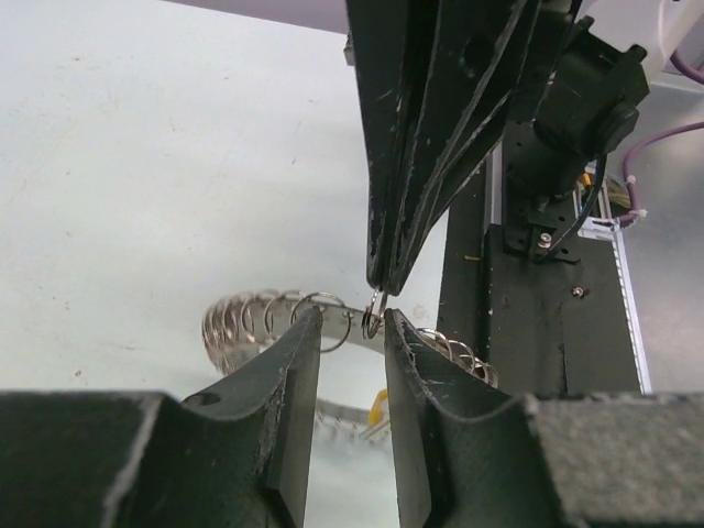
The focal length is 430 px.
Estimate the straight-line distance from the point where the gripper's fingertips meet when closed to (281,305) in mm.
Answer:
37

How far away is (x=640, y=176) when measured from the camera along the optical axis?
1.548 ft

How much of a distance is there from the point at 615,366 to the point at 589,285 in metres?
0.076

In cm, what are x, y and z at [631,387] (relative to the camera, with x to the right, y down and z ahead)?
(21.2, 9.3, 32.7)

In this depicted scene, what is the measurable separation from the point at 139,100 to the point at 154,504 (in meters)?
0.543

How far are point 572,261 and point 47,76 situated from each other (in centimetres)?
60.4

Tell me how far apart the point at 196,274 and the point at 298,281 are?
0.279ft

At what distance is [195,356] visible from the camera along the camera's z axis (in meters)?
0.315

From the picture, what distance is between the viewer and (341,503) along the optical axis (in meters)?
0.269

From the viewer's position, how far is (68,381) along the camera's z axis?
29.8 cm

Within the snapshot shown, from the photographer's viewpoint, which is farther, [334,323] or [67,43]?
[67,43]

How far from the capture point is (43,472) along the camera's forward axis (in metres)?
0.031

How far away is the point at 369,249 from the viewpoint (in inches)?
5.67

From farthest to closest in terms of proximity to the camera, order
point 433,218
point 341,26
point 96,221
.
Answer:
point 341,26 > point 96,221 > point 433,218

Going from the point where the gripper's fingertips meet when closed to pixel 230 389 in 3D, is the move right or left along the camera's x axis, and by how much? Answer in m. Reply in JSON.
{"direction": "left", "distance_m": 0.022}

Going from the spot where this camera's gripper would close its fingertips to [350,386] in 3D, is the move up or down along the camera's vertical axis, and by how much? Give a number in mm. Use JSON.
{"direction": "down", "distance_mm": 70}

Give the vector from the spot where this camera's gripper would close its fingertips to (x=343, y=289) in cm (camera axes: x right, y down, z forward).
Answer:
(-0.8, 0.1, 21.2)

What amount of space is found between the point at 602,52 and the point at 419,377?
0.343 m

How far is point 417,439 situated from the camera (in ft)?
0.225

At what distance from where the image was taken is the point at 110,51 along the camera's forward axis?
0.532 metres

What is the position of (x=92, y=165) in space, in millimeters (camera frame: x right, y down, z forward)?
(-259, -100, 419)

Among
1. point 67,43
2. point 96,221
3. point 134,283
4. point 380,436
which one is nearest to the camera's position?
point 380,436

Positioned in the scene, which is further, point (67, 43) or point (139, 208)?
point (67, 43)

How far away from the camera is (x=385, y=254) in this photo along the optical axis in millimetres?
144

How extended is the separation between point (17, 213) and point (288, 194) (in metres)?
0.240

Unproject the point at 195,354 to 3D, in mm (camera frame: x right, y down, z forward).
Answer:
(-119, 65, 316)

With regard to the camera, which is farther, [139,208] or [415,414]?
[139,208]
